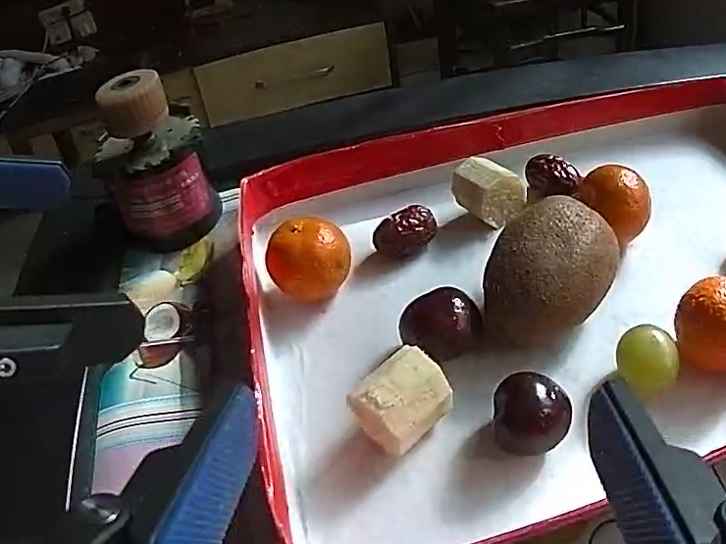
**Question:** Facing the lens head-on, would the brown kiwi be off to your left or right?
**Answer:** left

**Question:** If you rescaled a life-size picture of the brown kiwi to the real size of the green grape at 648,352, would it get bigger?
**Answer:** no

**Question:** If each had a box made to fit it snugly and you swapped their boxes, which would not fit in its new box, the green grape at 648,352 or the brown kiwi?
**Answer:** the brown kiwi

